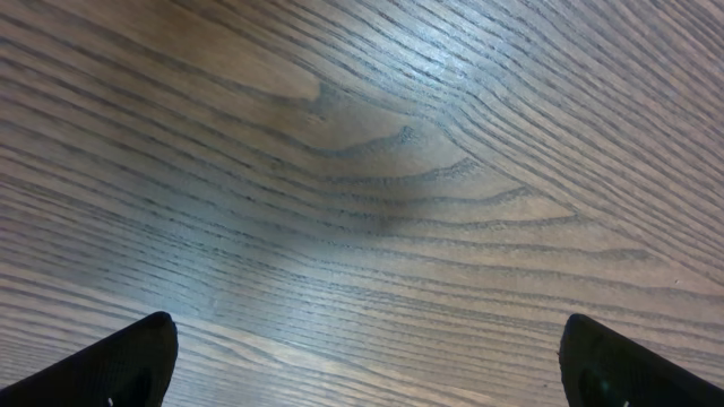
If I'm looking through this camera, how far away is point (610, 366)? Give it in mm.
72

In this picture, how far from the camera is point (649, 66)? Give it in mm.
149

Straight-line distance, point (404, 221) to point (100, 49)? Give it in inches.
5.1

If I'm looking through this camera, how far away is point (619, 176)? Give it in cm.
16.9

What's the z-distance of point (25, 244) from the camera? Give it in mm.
146

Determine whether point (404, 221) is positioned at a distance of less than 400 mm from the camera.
Yes.

